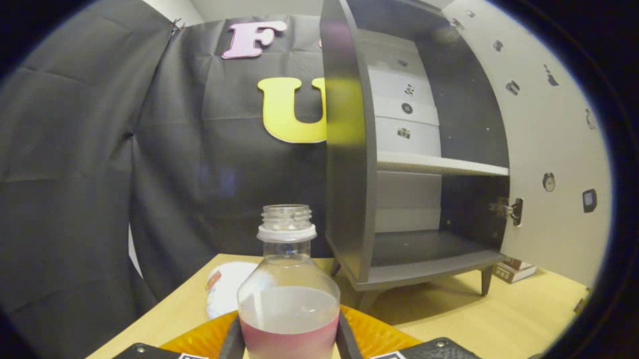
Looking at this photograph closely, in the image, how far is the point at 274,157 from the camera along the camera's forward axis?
77.5 centimetres

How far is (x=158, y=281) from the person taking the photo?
26.53 inches

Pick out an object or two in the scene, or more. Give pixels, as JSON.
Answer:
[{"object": "open cabinet", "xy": [399, 158]}]

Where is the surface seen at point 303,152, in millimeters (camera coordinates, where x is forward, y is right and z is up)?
(789, -58, 112)

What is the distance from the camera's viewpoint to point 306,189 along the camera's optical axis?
2.588 feet

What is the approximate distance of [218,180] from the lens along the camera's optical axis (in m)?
0.743

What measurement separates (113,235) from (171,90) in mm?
729

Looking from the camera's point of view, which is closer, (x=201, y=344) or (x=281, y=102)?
(x=201, y=344)

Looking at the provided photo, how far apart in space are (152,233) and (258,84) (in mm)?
840

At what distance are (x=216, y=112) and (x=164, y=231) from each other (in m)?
0.593

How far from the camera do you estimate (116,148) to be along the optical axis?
0.537 metres

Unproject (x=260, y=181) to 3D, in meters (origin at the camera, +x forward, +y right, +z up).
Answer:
(0.767, -0.216, -0.005)

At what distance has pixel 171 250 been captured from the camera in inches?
27.36

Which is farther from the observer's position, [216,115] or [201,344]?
[216,115]

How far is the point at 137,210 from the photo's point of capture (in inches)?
25.78

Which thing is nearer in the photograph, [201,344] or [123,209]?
[201,344]

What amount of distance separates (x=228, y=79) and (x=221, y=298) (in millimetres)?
899

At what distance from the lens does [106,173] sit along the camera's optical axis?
0.485m
